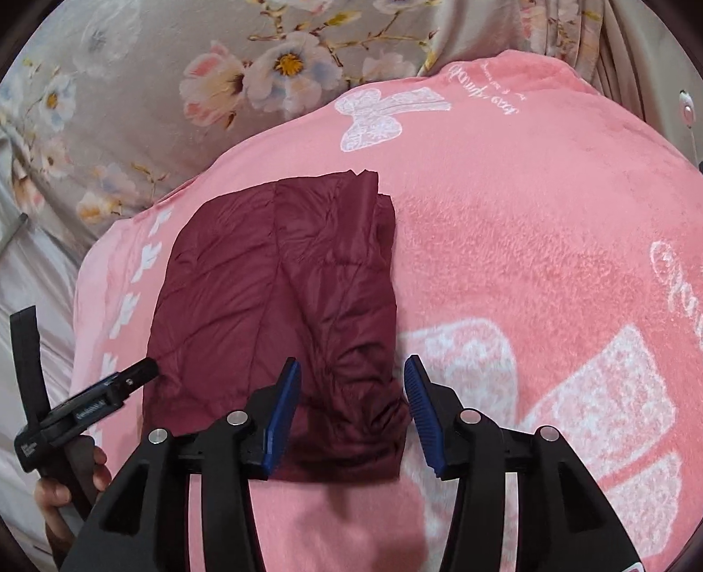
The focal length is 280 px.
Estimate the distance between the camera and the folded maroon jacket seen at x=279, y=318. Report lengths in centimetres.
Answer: 17.4 centimetres
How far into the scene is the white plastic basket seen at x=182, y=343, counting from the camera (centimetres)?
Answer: No white plastic basket in this image
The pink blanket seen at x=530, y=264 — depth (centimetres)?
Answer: 19.3 centimetres
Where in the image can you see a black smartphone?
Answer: No black smartphone in view
